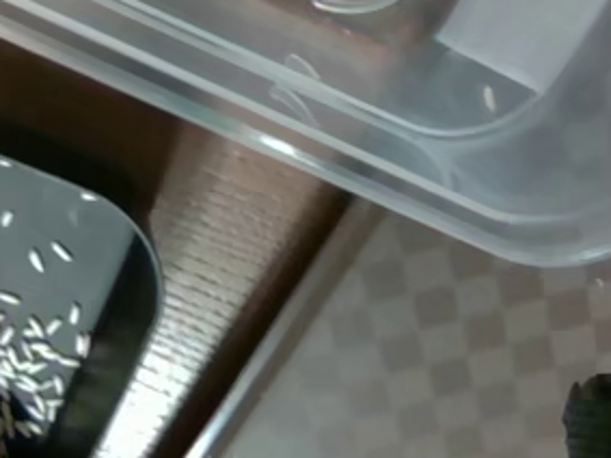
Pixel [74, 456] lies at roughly 8.3 inches from the camera.
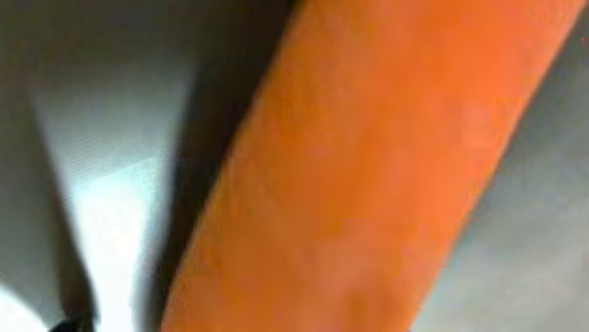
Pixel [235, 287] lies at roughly 2.9 inches from the camera.
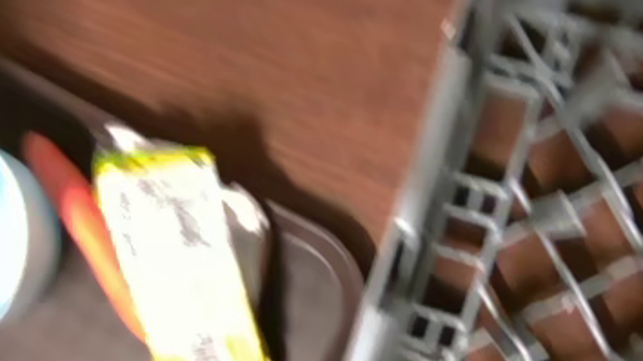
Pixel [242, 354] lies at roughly 11.1 inches from the camera.
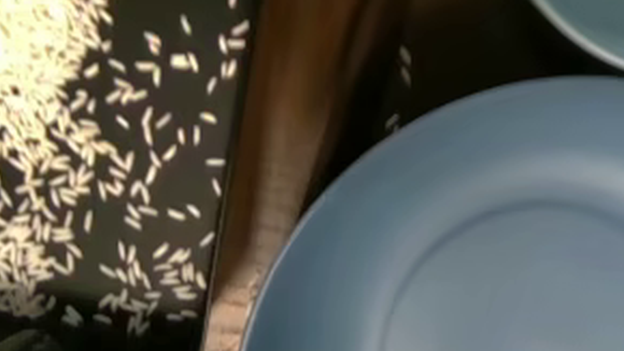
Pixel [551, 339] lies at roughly 9.6 inches from the camera.
